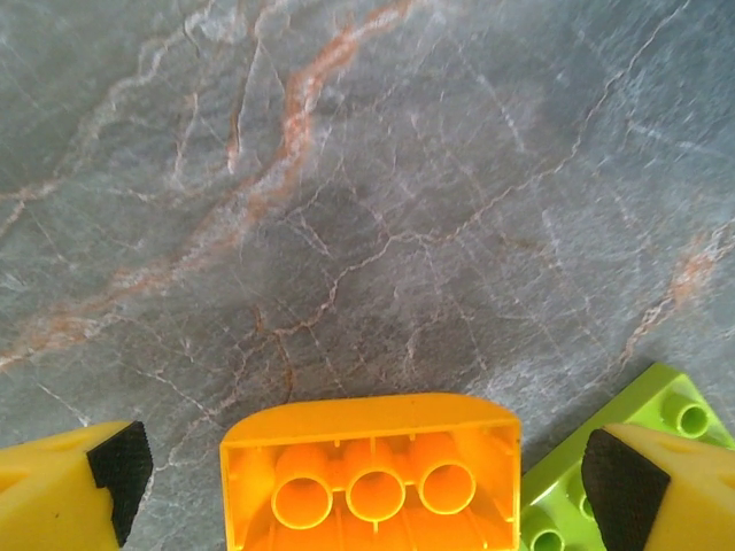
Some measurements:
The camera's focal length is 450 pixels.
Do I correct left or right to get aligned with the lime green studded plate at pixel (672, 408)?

For the lime green studded plate at pixel (672, 408), it's right.

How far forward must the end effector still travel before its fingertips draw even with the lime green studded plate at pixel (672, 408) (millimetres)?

Something like 21 millimetres.

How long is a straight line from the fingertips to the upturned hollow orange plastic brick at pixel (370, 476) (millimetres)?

About 11 millimetres.

